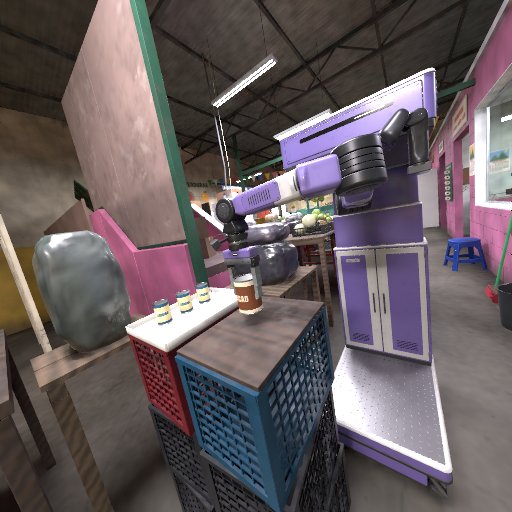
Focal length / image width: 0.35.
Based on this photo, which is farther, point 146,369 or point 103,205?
point 103,205

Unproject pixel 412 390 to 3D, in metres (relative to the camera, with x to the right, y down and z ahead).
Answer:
(0.849, 0.729, 1.075)

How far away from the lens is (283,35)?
335.0 centimetres

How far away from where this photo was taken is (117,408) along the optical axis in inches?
61.59

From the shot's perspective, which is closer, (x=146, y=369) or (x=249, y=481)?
(x=249, y=481)

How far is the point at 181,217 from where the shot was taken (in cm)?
134.6

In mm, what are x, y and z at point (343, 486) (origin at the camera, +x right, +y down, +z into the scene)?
(349, 918, 790)

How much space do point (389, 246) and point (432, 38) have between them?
6040 millimetres

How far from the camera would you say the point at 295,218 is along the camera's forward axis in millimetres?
3110

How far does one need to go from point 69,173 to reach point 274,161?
4.808 m

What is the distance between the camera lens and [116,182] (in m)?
1.838

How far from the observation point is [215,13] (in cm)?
289.5

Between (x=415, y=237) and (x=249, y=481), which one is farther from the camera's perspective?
(x=415, y=237)

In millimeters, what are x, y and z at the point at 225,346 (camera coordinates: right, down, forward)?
(-82, 245, 536)

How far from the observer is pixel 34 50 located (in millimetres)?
2947

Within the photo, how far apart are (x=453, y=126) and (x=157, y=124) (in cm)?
595.3

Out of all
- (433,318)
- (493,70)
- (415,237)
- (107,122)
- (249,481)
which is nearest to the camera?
(249,481)

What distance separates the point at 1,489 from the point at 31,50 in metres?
5.087

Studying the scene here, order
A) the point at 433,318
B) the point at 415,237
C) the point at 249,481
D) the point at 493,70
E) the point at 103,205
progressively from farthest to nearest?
the point at 493,70 → the point at 103,205 → the point at 433,318 → the point at 415,237 → the point at 249,481

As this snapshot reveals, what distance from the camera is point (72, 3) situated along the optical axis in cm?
246.9

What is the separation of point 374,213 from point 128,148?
1.864 meters

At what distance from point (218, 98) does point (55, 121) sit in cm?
407.0

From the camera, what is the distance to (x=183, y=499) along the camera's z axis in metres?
0.857
